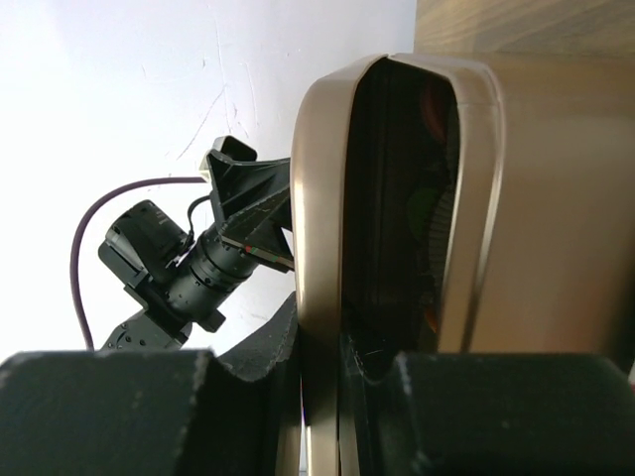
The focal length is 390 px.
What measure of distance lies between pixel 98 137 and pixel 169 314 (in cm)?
33.0

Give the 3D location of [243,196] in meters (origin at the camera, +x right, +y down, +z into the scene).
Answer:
(-0.056, -0.032, 0.280)

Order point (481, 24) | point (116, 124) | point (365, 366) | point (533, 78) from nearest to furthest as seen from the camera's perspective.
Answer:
point (365, 366) < point (533, 78) < point (481, 24) < point (116, 124)

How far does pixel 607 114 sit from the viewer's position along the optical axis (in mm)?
94

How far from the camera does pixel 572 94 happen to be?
0.314 feet

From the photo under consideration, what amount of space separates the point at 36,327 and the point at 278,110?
1.908 feet

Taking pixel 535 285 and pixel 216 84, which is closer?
pixel 535 285

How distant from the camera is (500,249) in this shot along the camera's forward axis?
0.327 feet

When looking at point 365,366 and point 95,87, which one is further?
point 95,87

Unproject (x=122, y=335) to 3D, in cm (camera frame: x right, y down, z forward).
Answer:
(-18.0, 8.6, 34.8)

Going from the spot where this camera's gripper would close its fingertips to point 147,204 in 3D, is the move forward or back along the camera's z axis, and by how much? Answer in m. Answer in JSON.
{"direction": "forward", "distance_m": 0.193}

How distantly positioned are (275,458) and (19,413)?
42 millimetres

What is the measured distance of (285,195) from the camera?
27.6cm

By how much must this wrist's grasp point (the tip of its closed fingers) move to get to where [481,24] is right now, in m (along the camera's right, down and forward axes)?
(0.099, -0.150, 0.087)

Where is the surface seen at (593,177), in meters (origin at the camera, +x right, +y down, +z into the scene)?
(0.067, -0.016, 0.095)

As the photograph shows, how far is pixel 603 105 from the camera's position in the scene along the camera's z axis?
0.094 m

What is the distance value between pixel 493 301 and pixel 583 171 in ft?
0.130

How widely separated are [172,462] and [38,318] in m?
0.818

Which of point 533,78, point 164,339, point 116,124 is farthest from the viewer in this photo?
point 116,124

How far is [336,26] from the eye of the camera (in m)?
0.468

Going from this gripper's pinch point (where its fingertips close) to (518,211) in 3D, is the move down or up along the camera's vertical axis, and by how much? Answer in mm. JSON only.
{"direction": "up", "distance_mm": 24}

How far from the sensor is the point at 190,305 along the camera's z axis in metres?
0.344

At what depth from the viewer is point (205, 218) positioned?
22.99 inches

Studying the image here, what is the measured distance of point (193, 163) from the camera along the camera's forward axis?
54.7 cm

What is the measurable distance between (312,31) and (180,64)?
173 millimetres

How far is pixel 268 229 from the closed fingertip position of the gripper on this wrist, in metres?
0.148

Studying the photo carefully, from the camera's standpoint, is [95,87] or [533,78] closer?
[533,78]
